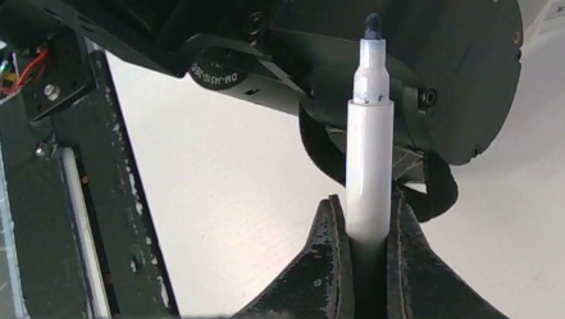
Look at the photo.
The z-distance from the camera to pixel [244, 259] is 0.41 m.
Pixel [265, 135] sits 0.44 m from the camera.
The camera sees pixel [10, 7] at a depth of 0.52 m.
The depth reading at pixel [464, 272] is 0.33 m.
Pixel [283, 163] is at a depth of 0.42 m.
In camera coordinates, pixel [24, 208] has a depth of 0.52 m.
